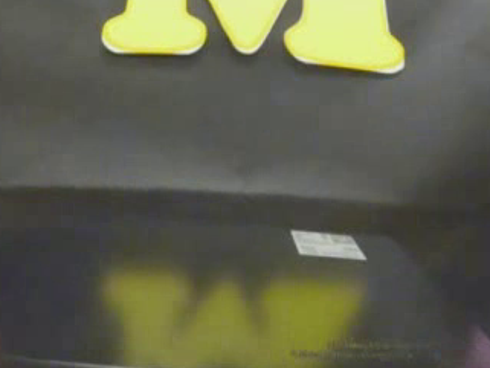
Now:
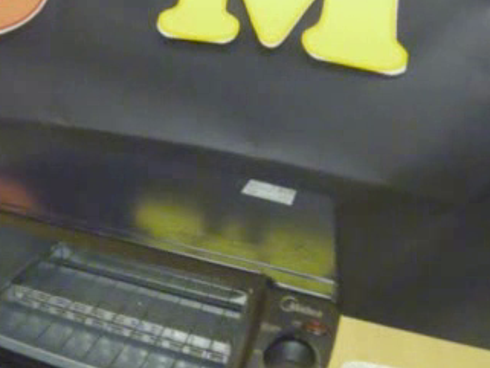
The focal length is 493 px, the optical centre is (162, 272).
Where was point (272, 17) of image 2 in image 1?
[245, 16]
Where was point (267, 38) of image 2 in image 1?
[243, 43]
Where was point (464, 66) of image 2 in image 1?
[462, 55]
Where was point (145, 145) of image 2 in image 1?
[105, 196]
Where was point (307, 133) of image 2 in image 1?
[305, 155]
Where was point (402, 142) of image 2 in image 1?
[411, 152]
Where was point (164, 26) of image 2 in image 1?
[111, 39]
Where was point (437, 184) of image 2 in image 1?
[452, 193]
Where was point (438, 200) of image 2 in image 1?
[455, 211]
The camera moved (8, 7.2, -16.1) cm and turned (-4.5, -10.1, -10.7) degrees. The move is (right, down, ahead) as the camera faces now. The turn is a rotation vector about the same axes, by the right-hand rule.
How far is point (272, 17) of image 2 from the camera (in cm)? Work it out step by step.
Same point in image 1: (245, 16)
Lens distortion: too large to triangulate
Depth by eye ≈ 58.1 cm
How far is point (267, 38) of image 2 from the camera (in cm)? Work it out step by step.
Same point in image 1: (243, 43)
Lens distortion: too large to triangulate
Depth by eye ≈ 59.7 cm
